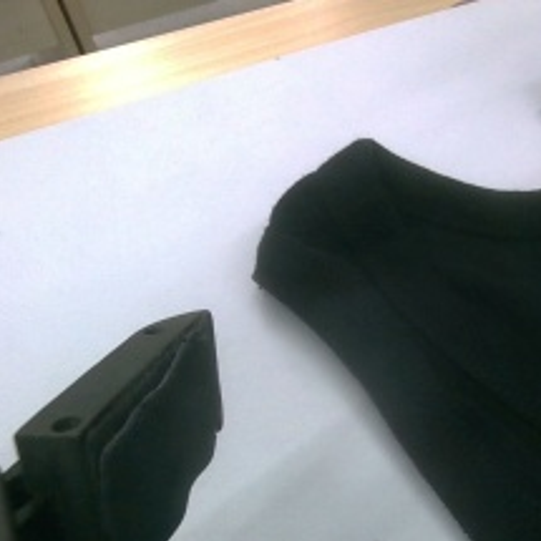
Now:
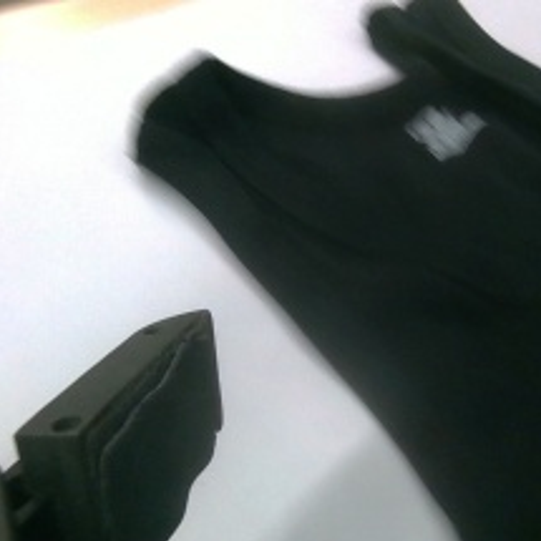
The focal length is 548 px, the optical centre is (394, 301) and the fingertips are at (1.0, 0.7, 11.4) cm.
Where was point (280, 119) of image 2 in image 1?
[453, 224]
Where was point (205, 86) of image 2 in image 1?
[359, 181]
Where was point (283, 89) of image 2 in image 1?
[456, 181]
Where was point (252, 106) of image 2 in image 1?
[419, 208]
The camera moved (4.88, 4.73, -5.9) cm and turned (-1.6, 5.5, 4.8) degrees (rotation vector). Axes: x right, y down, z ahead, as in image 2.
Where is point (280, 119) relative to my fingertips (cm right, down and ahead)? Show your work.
Same point in image 1: (453, 224)
Lens distortion: small
Corrected for the turn = (453, 224) rotated by (1.6, -5.5, -4.8) degrees = (393, 206)
Parallax in x = 393 − 280 = 113 px
Pixels from centre = 393 − 394 = -1 px
Depth = (focal length × move right − pixels from centre × move ahead) ÷ parallax = (548 × 4.88 − (-1) × (-5.9)) ÷ 113 = (2674.24 − 5.9) ÷ 113 = 2668.34 ÷ 113 = 23.6 cm
Right of the camera = (x − centre x) × depth ÷ focal length = (280 − 394) × 23.6 ÷ 548 = -4.9 cm
Down from the camera = (y − centre y) × depth ÷ focal length = (119 − 301) × 23.6 ÷ 548 = -7.8 cm
Offset = (right, down, depth) − fingertips = (-4.9, -7.8, 23.6) − (1.0, 0.7, 11.4) = (-5.9, -8.5, 12.2) cm
Between the fingers? no
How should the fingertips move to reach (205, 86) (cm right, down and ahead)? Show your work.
Same point in image 1: (359, 181)
Lens distortion: small
Corrected for the turn = (359, 181) rotated by (1.6, -5.5, -4.8) degrees = (295, 169)
Parallax in x = 295 − 205 = 90 px
Pixels from centre = 295 − 394 = -99 px
Depth = (focal length × move right − pixels from centre × move ahead) ÷ parallax = (548 × 4.88 − (-99) × (-5.9)) ÷ 90 = (2674.24 − 584.1) ÷ 90 = 2090.14 ÷ 90 = 23.2 cm
Right of the camera = (x − centre x) × depth ÷ focal length = (205 − 394) × 23.2 ÷ 548 = -8.0 cm
Down from the camera = (y − centre y) × depth ÷ focal length = (86 − 301) × 23.2 ÷ 548 = -9.1 cm
Offset = (right, down, depth) − fingertips = (-8.0, -9.1, 23.2) − (1.0, 0.7, 11.4) = (-9.0, -9.8, 11.8) cm
Between the fingers? no
